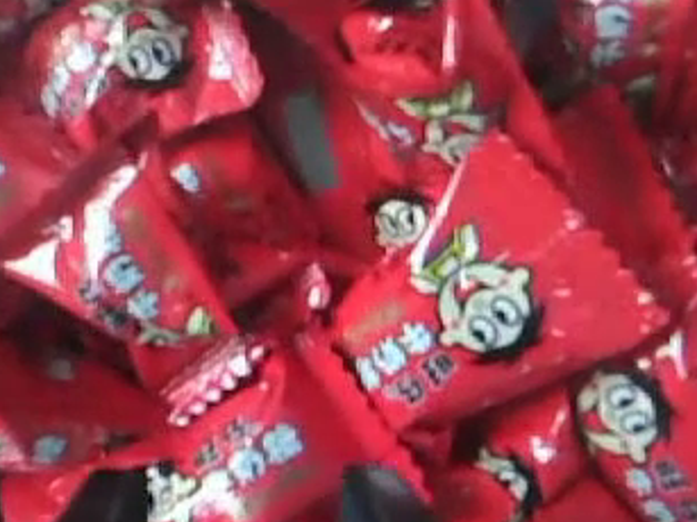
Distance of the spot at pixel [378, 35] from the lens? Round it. About 15 cm
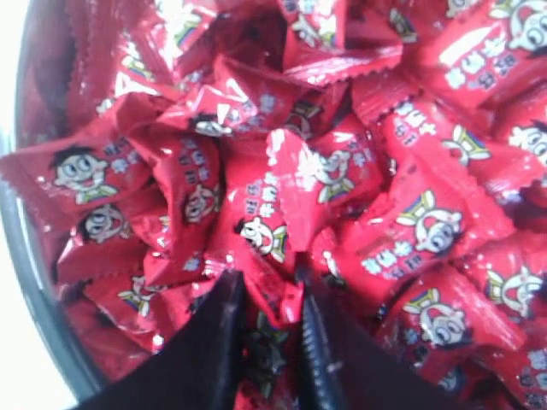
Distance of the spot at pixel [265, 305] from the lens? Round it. About 10 cm
